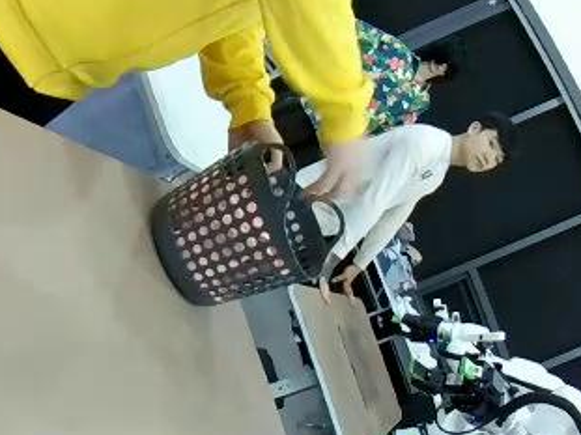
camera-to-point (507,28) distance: 4.89 m
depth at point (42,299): 0.68 m
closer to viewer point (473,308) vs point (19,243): point (19,243)
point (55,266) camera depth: 0.73 m
